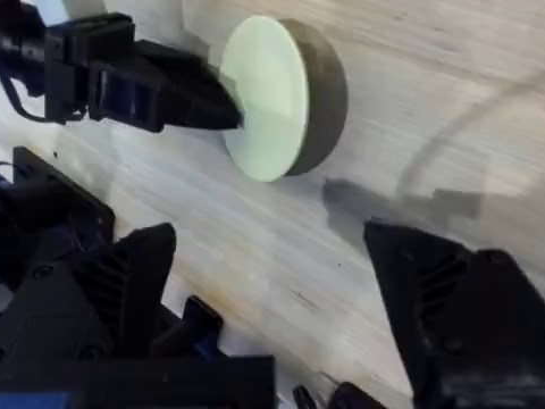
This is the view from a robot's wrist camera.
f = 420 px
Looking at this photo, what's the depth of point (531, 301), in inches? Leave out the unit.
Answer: 5.1
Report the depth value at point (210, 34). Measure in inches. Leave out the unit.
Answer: 13.2
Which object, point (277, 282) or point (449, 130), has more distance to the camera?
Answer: point (277, 282)
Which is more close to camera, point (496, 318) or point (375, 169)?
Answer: point (496, 318)
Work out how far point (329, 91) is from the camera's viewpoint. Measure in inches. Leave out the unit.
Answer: 11.4
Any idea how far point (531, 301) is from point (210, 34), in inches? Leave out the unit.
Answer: 11.7
